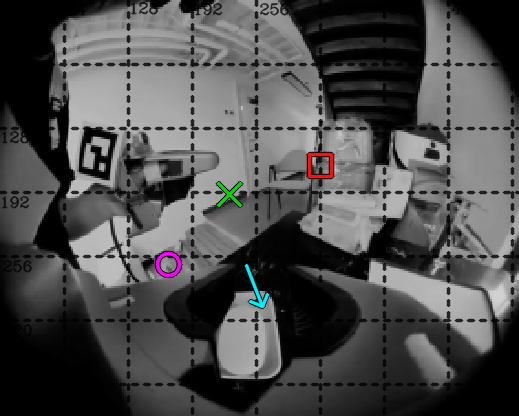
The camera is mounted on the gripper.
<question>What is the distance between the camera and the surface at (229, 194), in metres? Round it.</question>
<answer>2.1</answer>
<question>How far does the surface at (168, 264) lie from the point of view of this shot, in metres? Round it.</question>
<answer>1.2</answer>
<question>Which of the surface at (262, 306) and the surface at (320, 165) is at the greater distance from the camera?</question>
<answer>surface at (320, 165)</answer>
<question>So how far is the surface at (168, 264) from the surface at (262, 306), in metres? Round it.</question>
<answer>1.6</answer>
